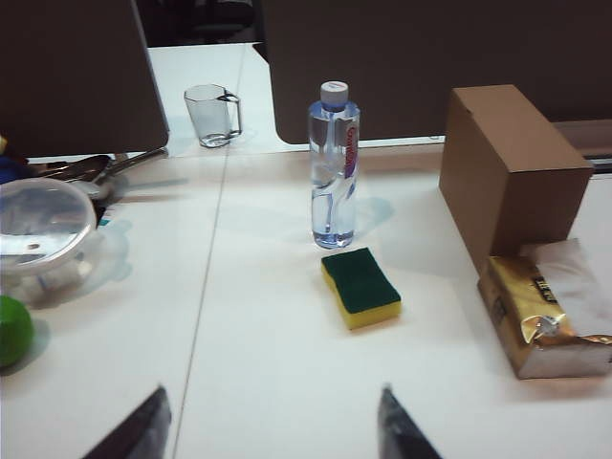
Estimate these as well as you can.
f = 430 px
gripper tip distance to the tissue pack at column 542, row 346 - 424 millimetres.
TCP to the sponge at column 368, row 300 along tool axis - 352 millimetres.
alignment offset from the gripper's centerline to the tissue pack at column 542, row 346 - Right 235 millimetres, down 234 millimetres.
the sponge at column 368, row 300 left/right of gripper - Right.
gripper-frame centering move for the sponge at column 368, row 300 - Right 71 millimetres, down 248 millimetres.
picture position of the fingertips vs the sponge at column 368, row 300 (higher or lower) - Lower.
